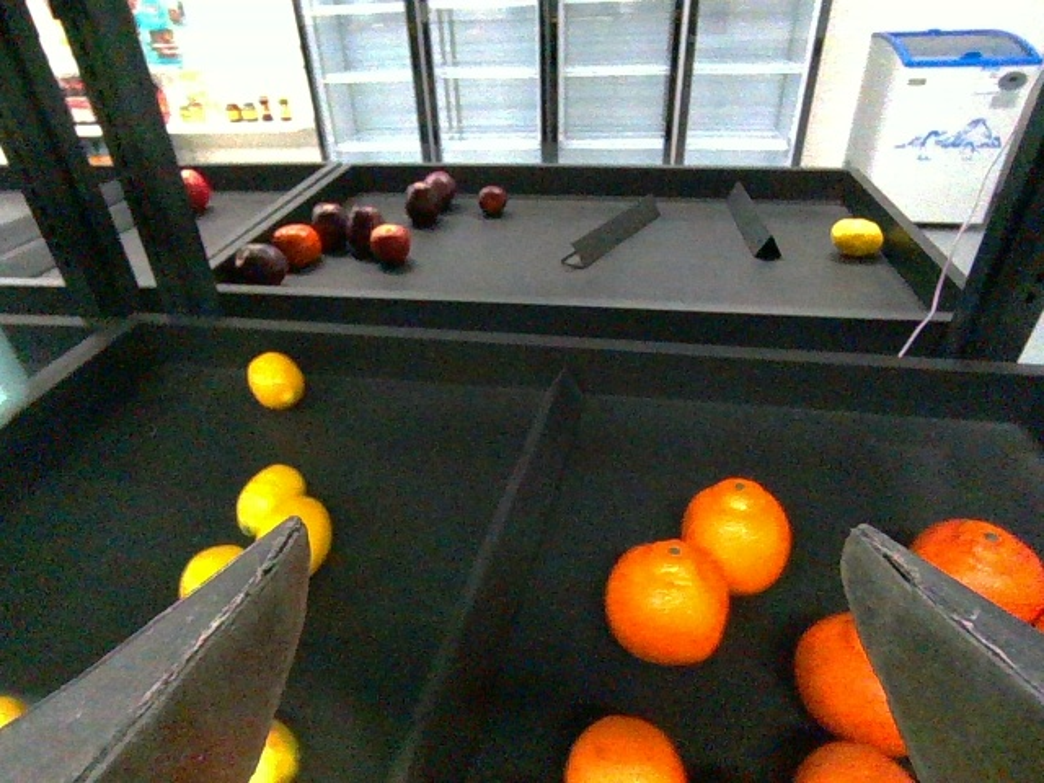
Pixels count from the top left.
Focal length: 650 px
- width across the lemon near 273,376 (inches): 2.7
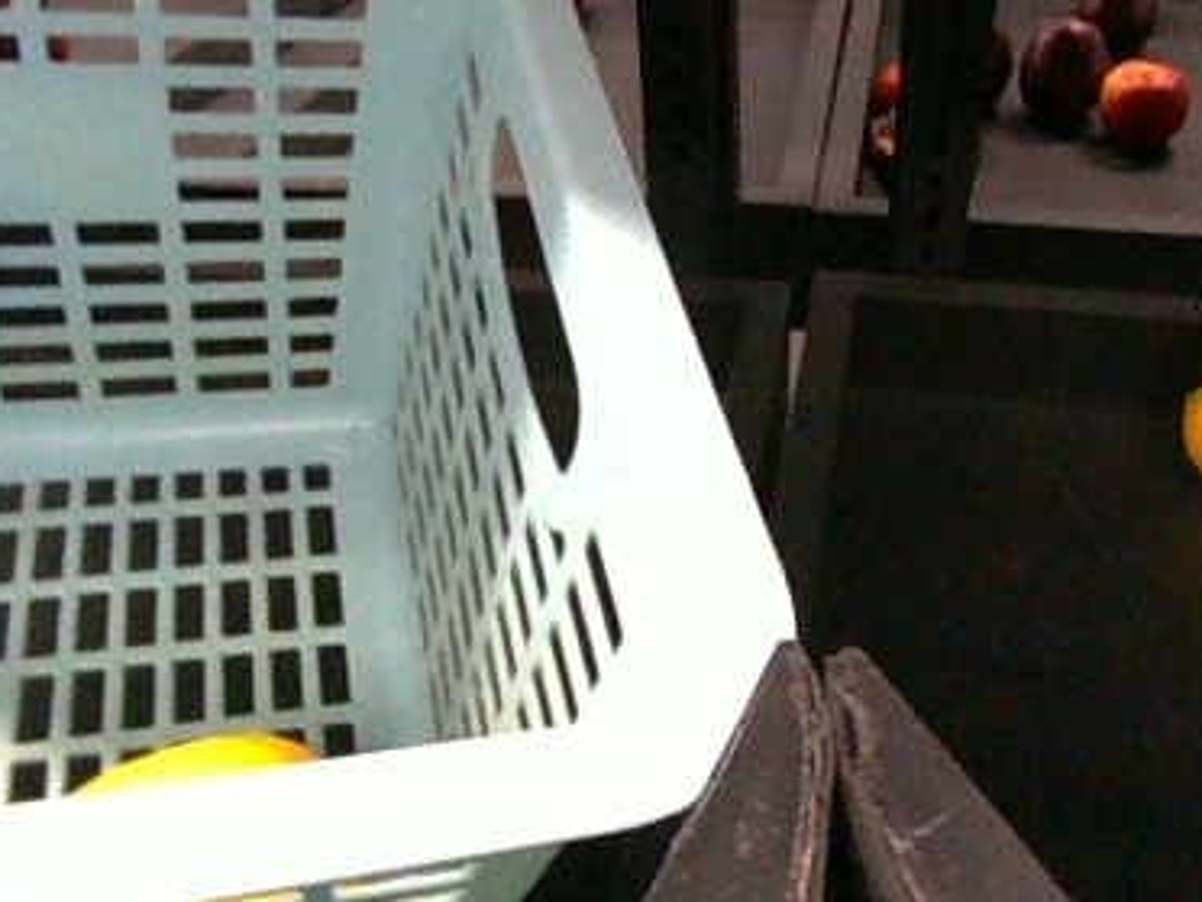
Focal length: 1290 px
- width across the apple near 1142,111 (inches): 2.8
